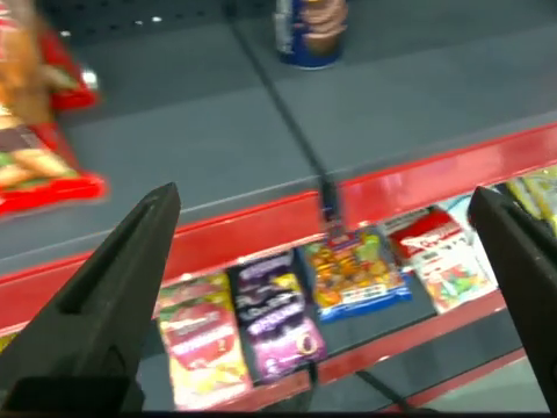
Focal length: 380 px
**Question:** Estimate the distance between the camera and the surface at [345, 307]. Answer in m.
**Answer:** 0.617 meters

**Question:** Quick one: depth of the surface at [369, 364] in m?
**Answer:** 0.620 meters

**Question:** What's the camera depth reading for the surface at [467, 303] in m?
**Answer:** 0.642 meters

